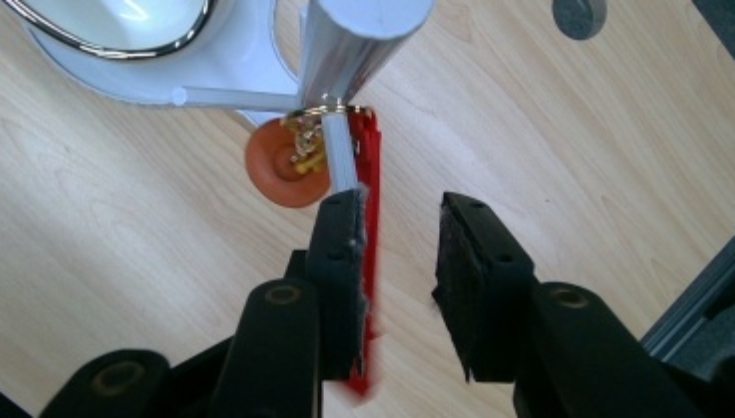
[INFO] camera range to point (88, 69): 28.5cm.
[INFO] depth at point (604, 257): 37.4cm.
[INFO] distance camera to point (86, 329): 30.6cm.
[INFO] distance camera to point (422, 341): 35.1cm.
